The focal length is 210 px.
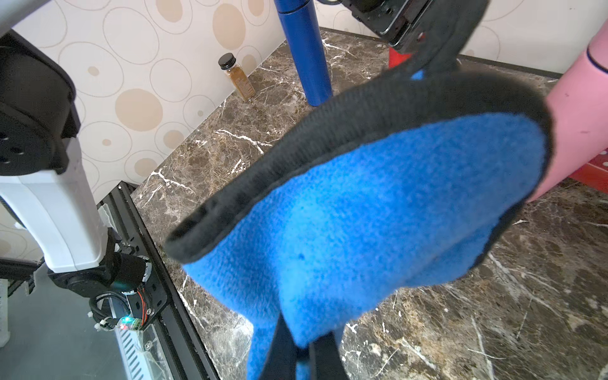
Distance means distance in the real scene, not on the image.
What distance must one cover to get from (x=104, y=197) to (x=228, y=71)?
48.8 centimetres

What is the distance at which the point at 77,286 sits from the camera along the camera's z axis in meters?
0.328

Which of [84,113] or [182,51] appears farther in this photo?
[182,51]

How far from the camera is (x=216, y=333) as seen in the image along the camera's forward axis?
1.161 feet

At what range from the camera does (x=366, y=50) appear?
0.550 m

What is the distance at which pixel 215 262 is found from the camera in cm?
7.6

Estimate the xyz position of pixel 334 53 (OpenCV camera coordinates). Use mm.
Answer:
(86, -347, 584)

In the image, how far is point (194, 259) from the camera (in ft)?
0.250

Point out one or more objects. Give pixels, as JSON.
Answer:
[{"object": "blue cloth", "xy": [378, 214]}]

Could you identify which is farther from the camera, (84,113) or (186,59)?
(186,59)

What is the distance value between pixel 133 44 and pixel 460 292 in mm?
789

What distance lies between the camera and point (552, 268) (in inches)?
10.40

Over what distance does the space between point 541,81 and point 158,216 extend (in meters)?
0.820

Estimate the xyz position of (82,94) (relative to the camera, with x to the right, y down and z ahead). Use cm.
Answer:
(-50.3, -19.9, 48.3)

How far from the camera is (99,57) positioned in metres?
0.475

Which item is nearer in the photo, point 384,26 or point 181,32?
point 384,26

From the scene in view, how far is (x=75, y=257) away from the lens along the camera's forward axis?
0.297 meters

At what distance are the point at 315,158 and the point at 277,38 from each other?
2.772 ft
